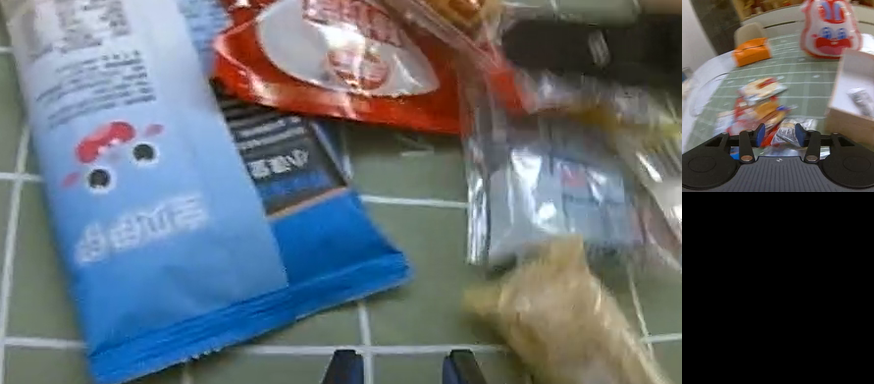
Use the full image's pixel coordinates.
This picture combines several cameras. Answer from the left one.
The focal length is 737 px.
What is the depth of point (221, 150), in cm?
20.1
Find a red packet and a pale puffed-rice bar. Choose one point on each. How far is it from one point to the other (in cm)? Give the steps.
Red packet: at (319, 25), depth ≈ 22.3 cm
Pale puffed-rice bar: at (579, 339), depth ≈ 21.0 cm
Gap in the image plane ≈ 12.3 cm
Depth gap = 22.3 − 21.0 = 1.3 cm
Total distance = √(gap in the image plane² + depth gap²) = √(12.3² + 1.3²) = 12.4 cm
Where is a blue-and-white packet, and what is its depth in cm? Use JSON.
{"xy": [170, 142], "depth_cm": 19.7}
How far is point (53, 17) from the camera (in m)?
0.204
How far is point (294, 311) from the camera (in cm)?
19.8
